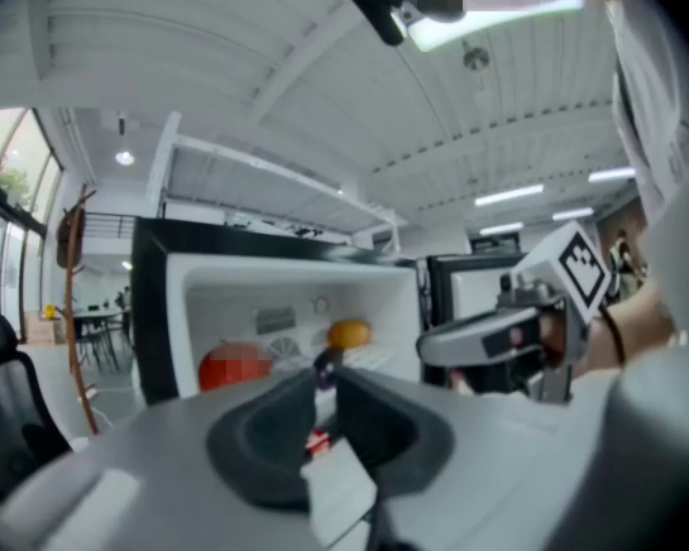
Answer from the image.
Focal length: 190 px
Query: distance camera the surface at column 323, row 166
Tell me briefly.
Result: Roughly 198.6 cm from the viewpoint.
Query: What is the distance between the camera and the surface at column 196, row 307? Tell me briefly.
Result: Roughly 24.6 cm.
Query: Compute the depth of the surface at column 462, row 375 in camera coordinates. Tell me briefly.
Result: About 16.4 cm from the camera.
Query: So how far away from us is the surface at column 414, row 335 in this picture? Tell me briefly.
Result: Looks like 36.2 cm.
